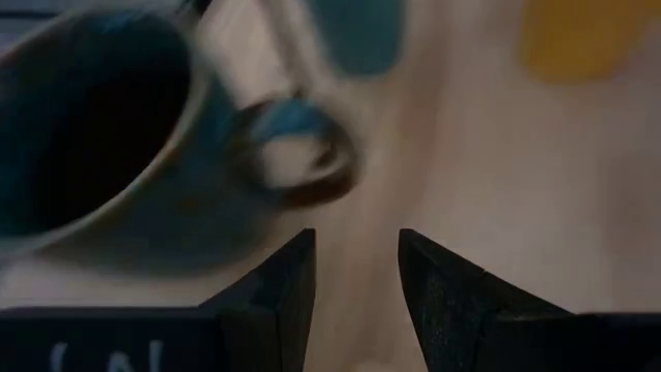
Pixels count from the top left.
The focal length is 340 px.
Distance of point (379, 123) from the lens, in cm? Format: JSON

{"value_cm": 26.7}

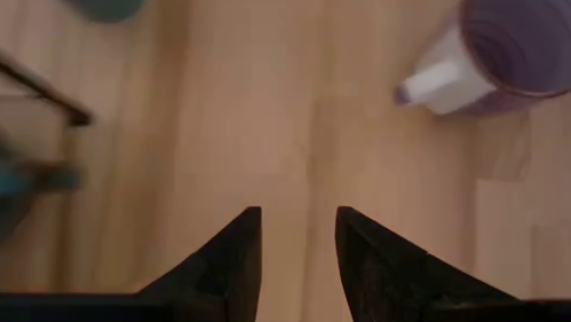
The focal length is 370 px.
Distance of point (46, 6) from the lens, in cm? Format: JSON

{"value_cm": 31.0}

